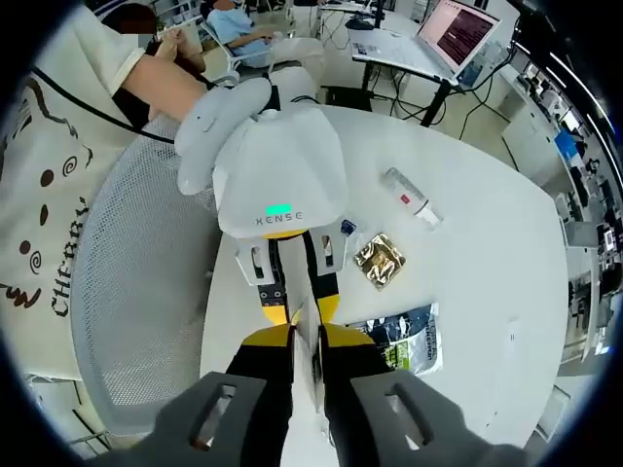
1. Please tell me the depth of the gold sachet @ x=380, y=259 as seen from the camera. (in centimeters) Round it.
Roughly 28 centimeters.
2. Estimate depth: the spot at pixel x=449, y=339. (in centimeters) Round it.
Roughly 24 centimeters.
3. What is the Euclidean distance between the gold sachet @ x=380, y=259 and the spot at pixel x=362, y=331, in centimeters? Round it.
Roughly 11 centimeters.
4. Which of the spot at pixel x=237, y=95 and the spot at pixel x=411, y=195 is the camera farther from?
The spot at pixel x=411, y=195.
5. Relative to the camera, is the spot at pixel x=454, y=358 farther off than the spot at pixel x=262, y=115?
Yes.
